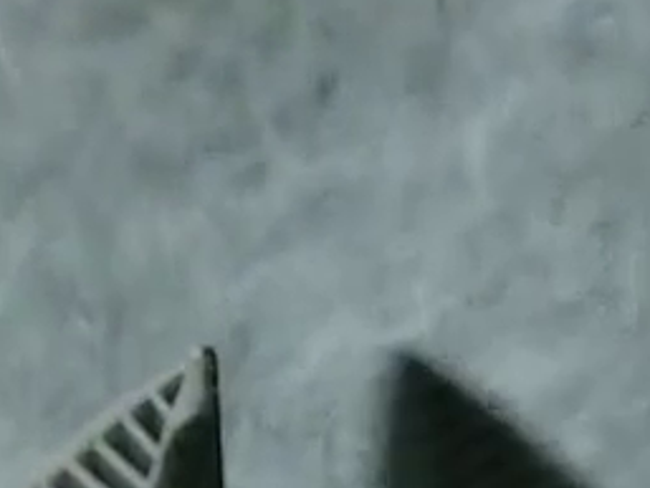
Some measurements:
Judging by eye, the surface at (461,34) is 0.22 metres from the camera.
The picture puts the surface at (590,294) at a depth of 0.22 metres.
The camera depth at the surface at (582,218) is 0.22 metres.
